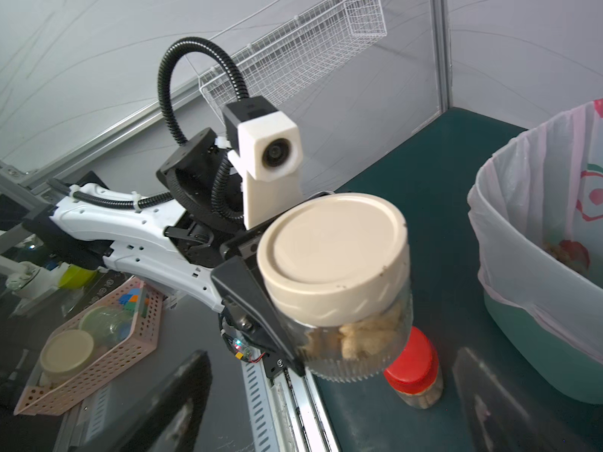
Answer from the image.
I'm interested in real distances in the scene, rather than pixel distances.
Q: How far off is pixel (432, 100) from pixel (346, 270)?
A: 88.2 cm
Q: Pixel (553, 133) is how far from pixel (274, 436)?
A: 56.2 cm
Q: How far off is pixel (84, 351) from whoever took this picture?
A: 63.3 cm
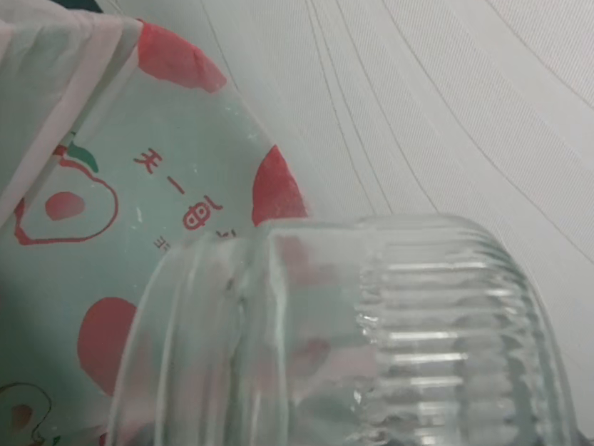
Q: How far off is pixel (118, 95) from pixel (58, 151)?
A: 4.2 cm
Q: Pixel (150, 75) is how far from pixel (13, 58)?
A: 5.6 cm
Q: How far off is pixel (118, 95) from whoever took this picture?
A: 22.0 cm
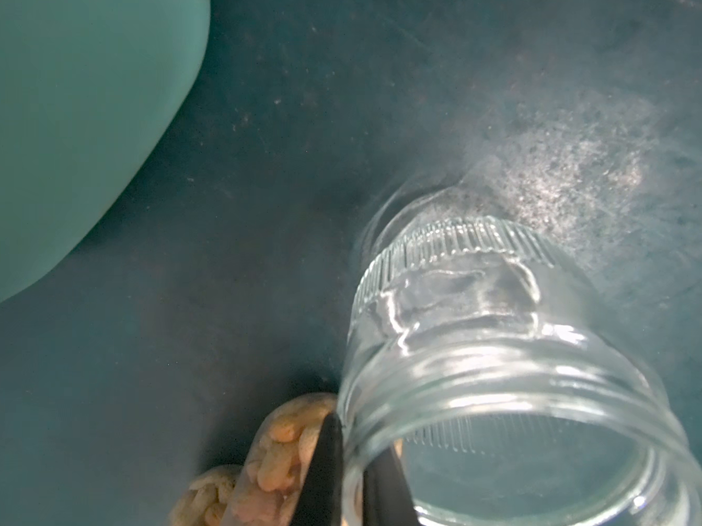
Q: How far off is pixel (534, 144) from pixel (242, 341)?
A: 14.9 cm
Q: Pixel (149, 64) is how far from pixel (603, 260)?
A: 17.1 cm
Q: How far off is pixel (149, 64) from whoever took this picture?
A: 9.6 cm
